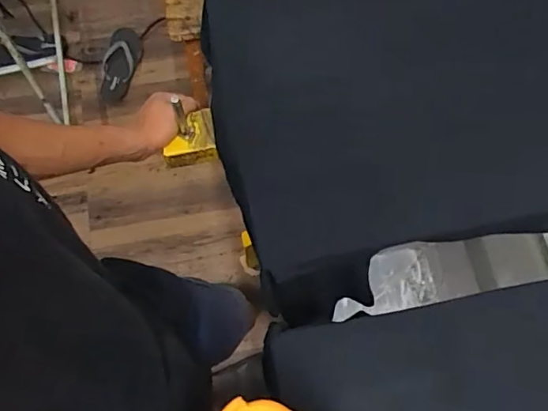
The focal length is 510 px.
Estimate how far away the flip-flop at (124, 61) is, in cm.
167.0
